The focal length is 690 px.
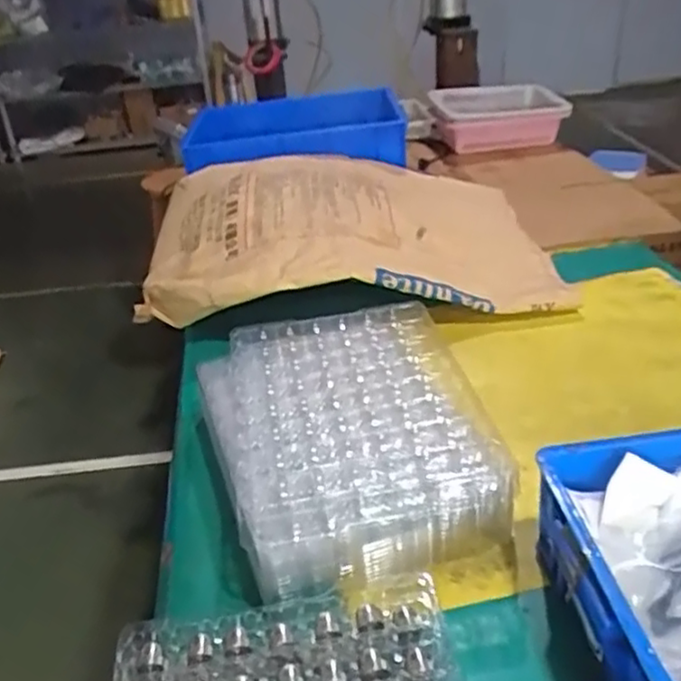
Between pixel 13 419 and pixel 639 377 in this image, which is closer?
pixel 639 377

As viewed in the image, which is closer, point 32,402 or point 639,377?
point 639,377

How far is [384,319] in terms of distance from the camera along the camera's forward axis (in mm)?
894

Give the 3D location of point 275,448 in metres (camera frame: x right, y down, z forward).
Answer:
(-0.066, 0.109, 0.695)

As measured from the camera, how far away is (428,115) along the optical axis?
6.219 ft

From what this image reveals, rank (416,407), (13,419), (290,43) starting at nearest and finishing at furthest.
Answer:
(416,407) → (290,43) → (13,419)

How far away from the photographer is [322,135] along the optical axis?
1.50 metres

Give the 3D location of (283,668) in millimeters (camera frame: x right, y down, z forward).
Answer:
(-44, 251, 526)

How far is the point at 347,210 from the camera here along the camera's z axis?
113.0 centimetres

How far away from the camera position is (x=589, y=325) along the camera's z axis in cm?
102.7

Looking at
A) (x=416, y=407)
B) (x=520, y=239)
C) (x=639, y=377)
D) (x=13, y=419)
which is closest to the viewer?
(x=416, y=407)

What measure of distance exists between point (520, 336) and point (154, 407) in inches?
60.71

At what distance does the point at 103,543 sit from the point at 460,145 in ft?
4.47

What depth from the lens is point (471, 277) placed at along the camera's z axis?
1100 mm

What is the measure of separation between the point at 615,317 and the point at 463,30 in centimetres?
125.5

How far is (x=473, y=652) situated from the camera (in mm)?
601

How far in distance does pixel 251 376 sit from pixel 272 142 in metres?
0.87

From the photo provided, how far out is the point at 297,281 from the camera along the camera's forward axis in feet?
3.15

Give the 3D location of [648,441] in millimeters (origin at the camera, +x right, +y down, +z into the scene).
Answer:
(276, 90, 617)

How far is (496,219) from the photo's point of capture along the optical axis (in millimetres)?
1174

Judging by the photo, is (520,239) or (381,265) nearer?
(381,265)

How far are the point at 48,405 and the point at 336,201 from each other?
1.65 m

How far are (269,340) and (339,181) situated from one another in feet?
1.51
